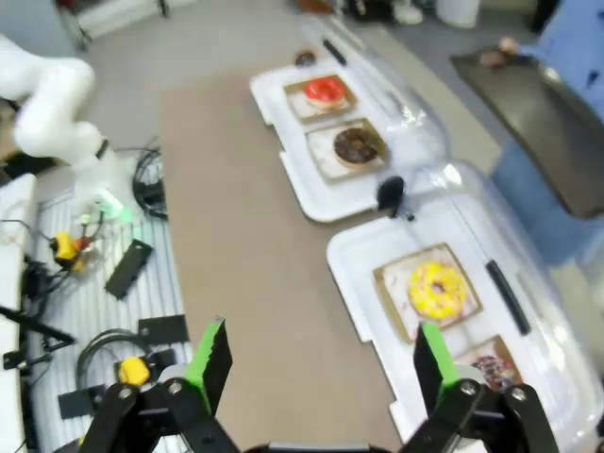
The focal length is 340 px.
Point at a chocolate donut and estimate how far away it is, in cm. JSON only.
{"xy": [357, 145], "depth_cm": 65.5}
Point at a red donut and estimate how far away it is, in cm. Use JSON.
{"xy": [326, 93], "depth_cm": 73.3}
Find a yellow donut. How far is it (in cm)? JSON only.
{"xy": [437, 287], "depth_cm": 50.1}
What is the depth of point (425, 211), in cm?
58.4
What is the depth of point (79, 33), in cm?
278.5
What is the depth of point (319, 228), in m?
0.60
